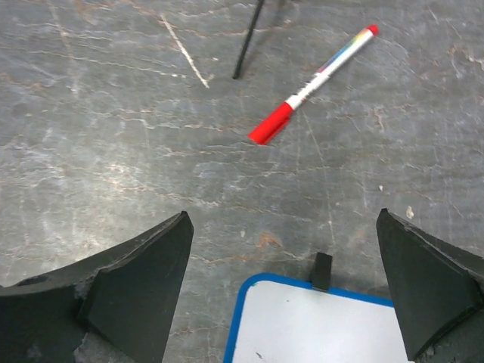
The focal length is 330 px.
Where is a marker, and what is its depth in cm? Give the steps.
Position in the image: (277, 120)
Edge pixels: (255, 141), (372, 25)
Size in the image = √((372 - 255)² + (141 - 25)²) = 165 px
True size ≈ 14.1 cm
Depth = focal length × true size / size in the image = 330 × 14.1 / 165 = 28.2 cm
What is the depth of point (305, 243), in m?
0.27
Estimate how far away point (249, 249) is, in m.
0.27
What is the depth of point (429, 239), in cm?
10.7
